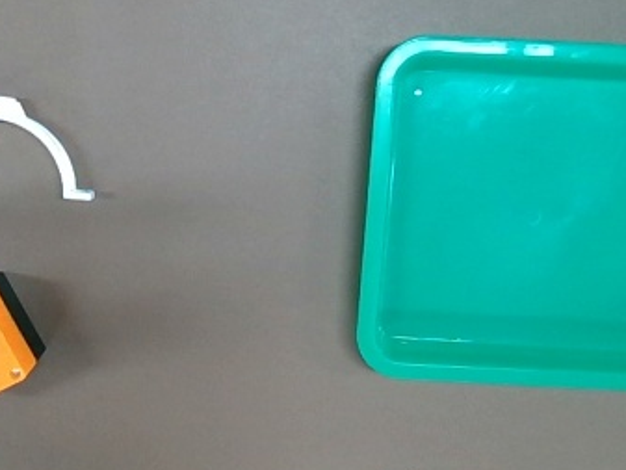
distance from the surface at <498, 151> to the surface at <169, 15> ... 277 mm
the surface at <134, 199> z distance from camera ... 562 mm
estimated depth of the surface at <398, 12> ... 560 mm
